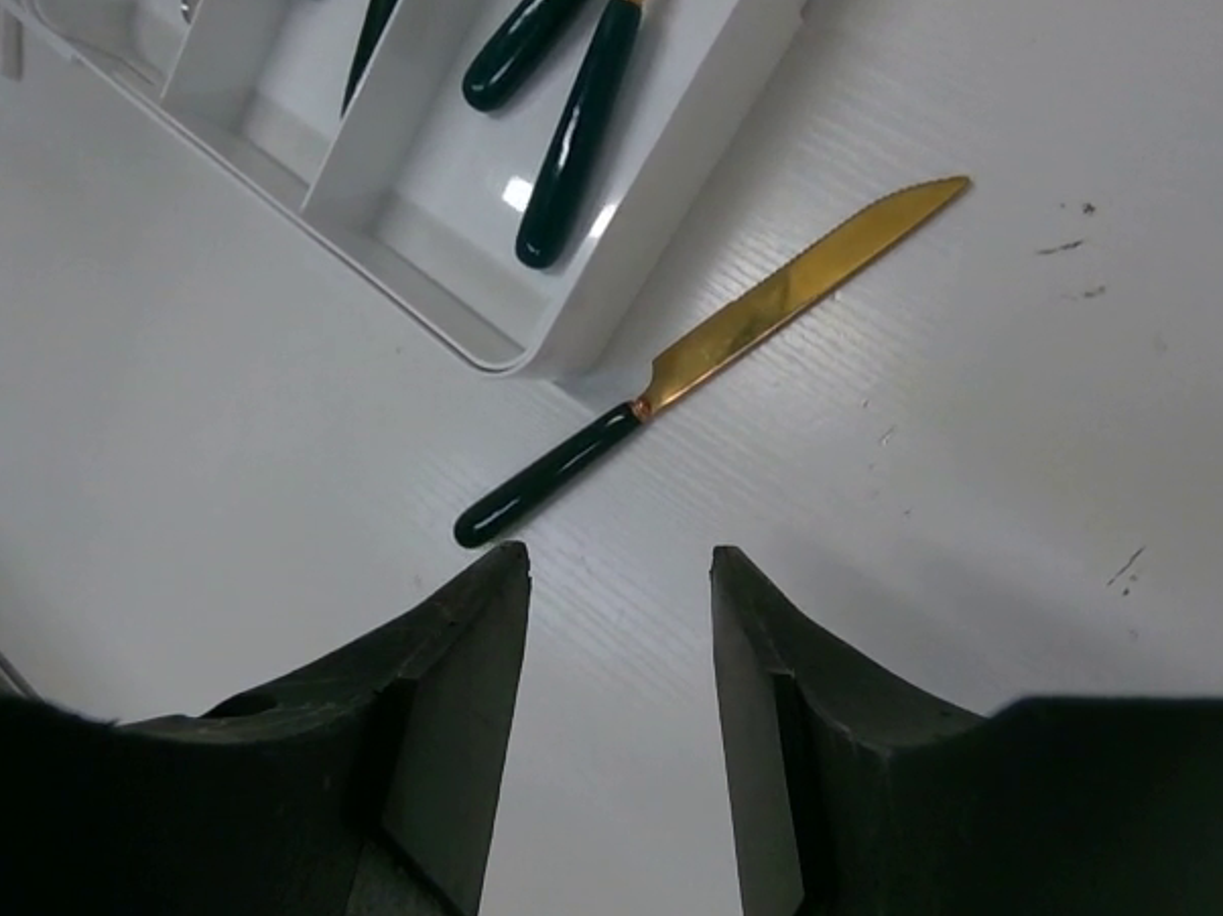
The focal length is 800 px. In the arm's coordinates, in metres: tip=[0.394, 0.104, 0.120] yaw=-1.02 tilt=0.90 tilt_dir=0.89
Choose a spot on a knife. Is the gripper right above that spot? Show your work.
Knife: pixel (866, 236)
Going straight down, the gripper lands at: (759, 511)
Gap right in the picture ≈ 0.030 m
Gap up in the picture ≈ 0.080 m
Picture right, in the arm's axes = (cos(yaw), sin(yaw)) = (cos(-1.02), sin(-1.02)) = (0.523, -0.852)
Picture up, in the arm's axes = (-sin(yaw), cos(yaw)) = (0.852, 0.523)
Move = gap right * picture right + gap up * picture up = 0.030 * (0.523, -0.852) + 0.080 * (0.852, 0.523) = (0.084, 0.016) m
Target = tip + move = (0.394, 0.104) + (0.084, 0.016) = (0.478, 0.120) m
Length of the move = sqrt(0.084^2 + 0.016^2) = 0.086 m
Lined up (within 0.02 m)? 0.086 >= 0.02, so no
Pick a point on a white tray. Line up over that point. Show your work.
White tray: pixel (411, 185)
Going straight down, the gripper lands at: (759, 511)
Gap right in the picture ≈ -0.125 m
Gap up in the picture ≈ 0.111 m
Picture right, in the arm's axes = (cos(yaw), sin(yaw)) = (cos(-1.02), sin(-1.02)) = (0.523, -0.852)
Picture up, in the arm's axes = (-sin(yaw), cos(yaw)) = (0.852, 0.523)
Move = gap right * picture right + gap up * picture up = -0.125 * (0.523, -0.852) + 0.111 * (0.852, 0.523) = (0.029, 0.165) m
Target = tip + move = (0.394, 0.104) + (0.029, 0.165) = (0.423, 0.269) m
Length of the move = sqrt(0.029^2 + 0.165^2) = 0.168 m
Already lined up (within 0.02 m)? 0.168 >= 0.02, so no
